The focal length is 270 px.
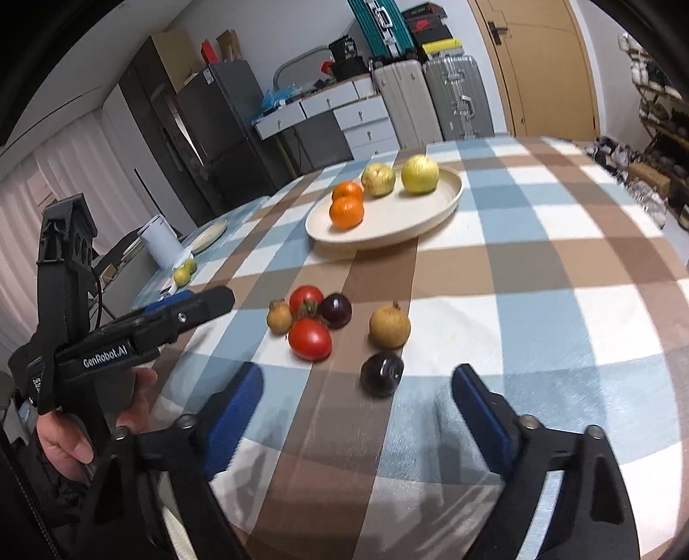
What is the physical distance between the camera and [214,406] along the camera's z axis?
0.251 ft

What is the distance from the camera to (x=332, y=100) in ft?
4.598

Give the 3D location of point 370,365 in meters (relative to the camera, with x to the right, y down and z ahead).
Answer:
(0.008, 0.039, 0.150)

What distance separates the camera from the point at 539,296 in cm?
15.8

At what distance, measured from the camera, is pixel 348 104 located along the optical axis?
1.421 metres

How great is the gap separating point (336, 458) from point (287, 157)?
7.629 ft

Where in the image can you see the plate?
[448,202]

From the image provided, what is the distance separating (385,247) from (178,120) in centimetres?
272.7

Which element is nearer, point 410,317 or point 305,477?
point 305,477

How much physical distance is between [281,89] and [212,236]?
169.2 cm

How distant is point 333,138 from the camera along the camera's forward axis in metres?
2.003

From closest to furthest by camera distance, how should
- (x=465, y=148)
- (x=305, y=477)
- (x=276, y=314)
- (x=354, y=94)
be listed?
(x=305, y=477) < (x=276, y=314) < (x=465, y=148) < (x=354, y=94)

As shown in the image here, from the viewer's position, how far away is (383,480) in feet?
0.381

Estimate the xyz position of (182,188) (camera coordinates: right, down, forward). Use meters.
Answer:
(-1.902, -1.204, 2.236)

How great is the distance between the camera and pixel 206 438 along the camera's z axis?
2.44 inches

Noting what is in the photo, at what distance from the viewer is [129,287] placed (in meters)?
0.907

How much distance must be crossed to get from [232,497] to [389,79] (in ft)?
6.112

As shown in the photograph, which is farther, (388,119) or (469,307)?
(388,119)
